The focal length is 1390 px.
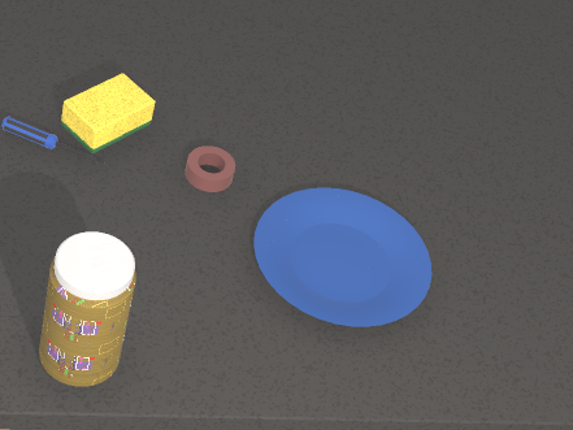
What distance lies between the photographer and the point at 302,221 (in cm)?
156.0

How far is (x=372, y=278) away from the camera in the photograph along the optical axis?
1.529m

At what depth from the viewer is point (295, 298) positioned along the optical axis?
1.473 m

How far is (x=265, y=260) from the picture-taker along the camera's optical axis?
1499 mm

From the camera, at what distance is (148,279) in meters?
1.466

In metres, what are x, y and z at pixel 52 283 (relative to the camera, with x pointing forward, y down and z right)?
(1.271, 0.063, -0.214)

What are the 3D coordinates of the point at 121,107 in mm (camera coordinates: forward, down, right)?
(1580, -123, -188)

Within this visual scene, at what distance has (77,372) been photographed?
1332mm

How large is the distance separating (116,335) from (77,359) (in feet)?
0.144

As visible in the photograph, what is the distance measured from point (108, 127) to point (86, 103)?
4.1cm

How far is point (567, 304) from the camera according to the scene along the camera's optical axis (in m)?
1.570

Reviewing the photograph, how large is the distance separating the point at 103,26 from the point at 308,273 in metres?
0.444

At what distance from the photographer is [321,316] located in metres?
1.461

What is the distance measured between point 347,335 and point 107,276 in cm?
31.6

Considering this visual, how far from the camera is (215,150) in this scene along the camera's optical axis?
159.2 centimetres

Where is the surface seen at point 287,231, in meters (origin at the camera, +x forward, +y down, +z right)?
(1.544, 0.019, 0.001)
